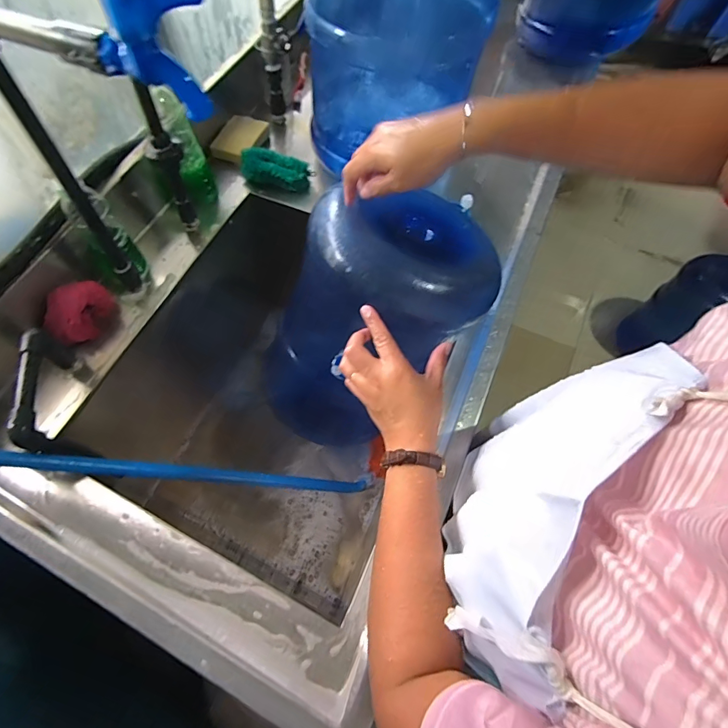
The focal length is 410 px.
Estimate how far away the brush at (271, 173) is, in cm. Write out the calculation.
Opposite edges: (240, 164), (311, 176)
Actual size across the line of sight ≈ 12.7 cm
Size in pixels = √((311 − 240)² + (176 − 164)²) = 72 px
Depth = focal length × actual size / size in pixels = 410 × 12.7 / 72 = 72.3 cm
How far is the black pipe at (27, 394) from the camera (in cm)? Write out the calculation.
Opposite edges: (28, 329), (61, 456)
Actual size across the line of sight ≈ 15.9 cm
Size in pixels = √((61 − 28)² + (456 − 329)²) = 131 px
Depth = focal length × actual size / size in pixels = 410 × 15.9 / 131 = 49.8 cm
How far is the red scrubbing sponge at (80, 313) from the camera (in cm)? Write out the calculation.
Opposite edges: (43, 312), (118, 312)
Actual size across the line of sight ≈ 10.8 cm
Size in pixels = 118 − 43 = 75 px
Depth = focal length × actual size / size in pixels = 410 × 10.8 / 75 = 59.0 cm
